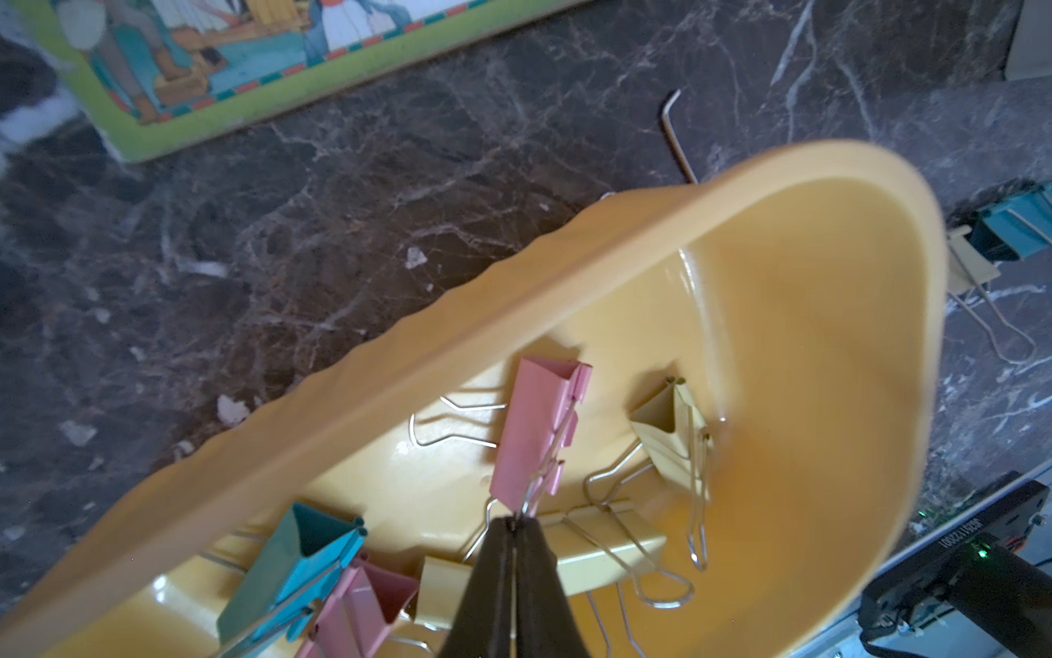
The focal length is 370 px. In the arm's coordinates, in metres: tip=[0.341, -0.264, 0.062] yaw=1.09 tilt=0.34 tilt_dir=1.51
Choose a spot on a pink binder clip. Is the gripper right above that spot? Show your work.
Pink binder clip: pixel (535, 432)
Spot straight below the gripper: (476, 435)
Offset right in the image: about 0.015 m
Offset up in the image: about 0.010 m
Image right, in the arm's axes = (cos(yaw), sin(yaw)) = (cos(1.09), sin(1.09)) = (0.462, 0.887)
Image up, in the arm's axes = (-sin(yaw), cos(yaw)) = (-0.887, 0.462)
Move = offset right * image right + offset up * image up = 0.015 * (0.462, 0.887) + 0.010 * (-0.887, 0.462) = (-0.002, 0.018) m
Target = tip + move = (0.341, -0.264) + (-0.002, 0.018) = (0.339, -0.246) m
Distance to move = sqrt((-0.002)^2 + 0.018^2) = 0.018 m
Lined up (within 0.02 m)? 0.018 < 0.02, so yes
